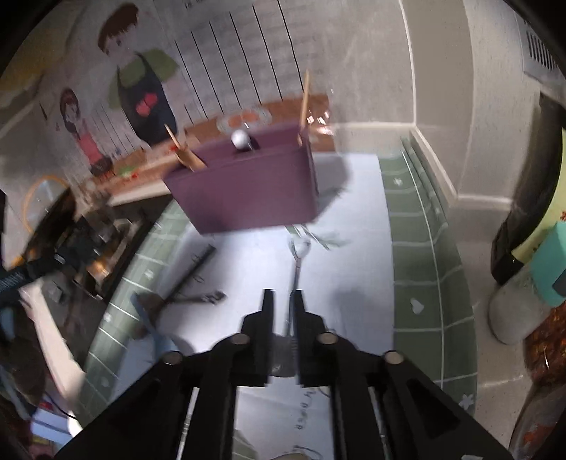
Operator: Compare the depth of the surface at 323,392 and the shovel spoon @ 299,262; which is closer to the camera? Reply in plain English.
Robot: Between the shovel spoon @ 299,262 and the surface at 323,392, the nearer to the camera turns out to be the surface at 323,392.
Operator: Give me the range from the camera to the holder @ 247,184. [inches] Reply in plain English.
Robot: The z-distance from the camera to the holder @ 247,184 is 9.2 inches.
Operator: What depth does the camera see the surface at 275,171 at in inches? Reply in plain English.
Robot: Relative to the camera, the surface at 275,171 sits at a depth of 8.6 inches.
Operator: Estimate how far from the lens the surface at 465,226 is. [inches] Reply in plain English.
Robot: Seen from the camera, the surface at 465,226 lies at a depth of 6.9 inches.
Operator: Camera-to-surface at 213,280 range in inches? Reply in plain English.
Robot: Looking through the camera, the surface at 213,280 is about 9.9 inches away.
